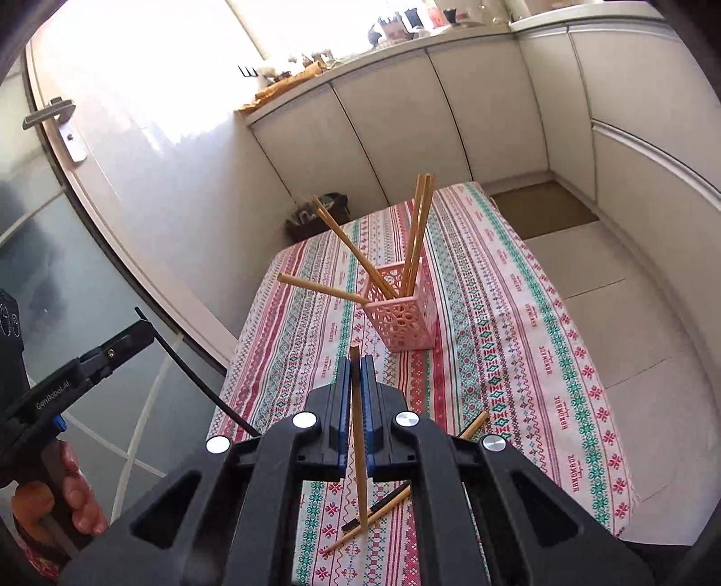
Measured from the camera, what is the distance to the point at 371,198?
1.170 meters

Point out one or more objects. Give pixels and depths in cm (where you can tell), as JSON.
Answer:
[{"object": "tabletop", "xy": [518, 361], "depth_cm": 28.2}, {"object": "bamboo chopstick", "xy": [358, 451]}, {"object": "pink holder", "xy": [401, 315], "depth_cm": 32.9}]

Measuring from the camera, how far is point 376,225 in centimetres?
65.3

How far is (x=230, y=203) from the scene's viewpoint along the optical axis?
0.800 metres

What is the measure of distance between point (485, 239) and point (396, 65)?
0.821m

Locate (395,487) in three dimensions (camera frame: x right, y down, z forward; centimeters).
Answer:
(4.2, 20.0, 24.3)

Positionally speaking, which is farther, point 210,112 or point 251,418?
point 210,112

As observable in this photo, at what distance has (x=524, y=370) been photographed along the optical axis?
0.271 metres

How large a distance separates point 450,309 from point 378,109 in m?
0.903

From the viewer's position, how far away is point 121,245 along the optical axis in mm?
338

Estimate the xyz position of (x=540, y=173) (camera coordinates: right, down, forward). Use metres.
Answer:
(0.842, -0.568, 0.969)

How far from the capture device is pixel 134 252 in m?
0.361

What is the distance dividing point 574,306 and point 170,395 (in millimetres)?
946

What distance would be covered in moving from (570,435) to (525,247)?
0.322 meters

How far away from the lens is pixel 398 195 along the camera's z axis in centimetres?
115.1

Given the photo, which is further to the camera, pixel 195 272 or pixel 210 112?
pixel 210 112

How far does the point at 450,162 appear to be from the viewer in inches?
39.95

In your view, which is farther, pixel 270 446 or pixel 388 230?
pixel 388 230
